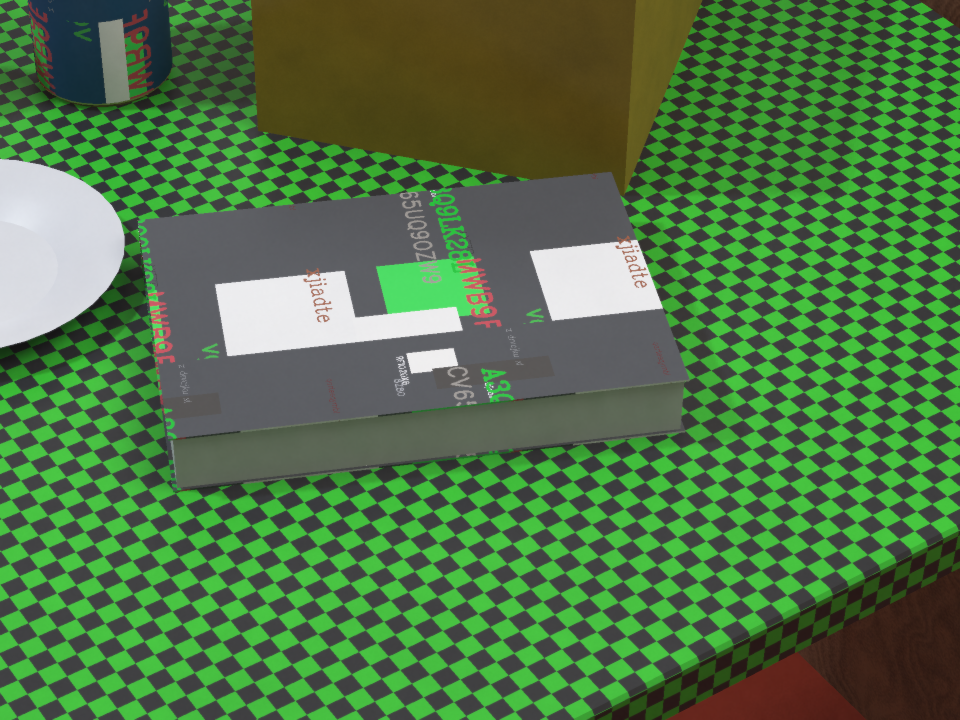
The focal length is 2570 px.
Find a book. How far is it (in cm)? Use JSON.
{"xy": [404, 330], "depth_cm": 119.2}
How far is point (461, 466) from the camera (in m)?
1.170
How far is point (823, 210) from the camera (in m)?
1.320
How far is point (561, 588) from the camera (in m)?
1.112
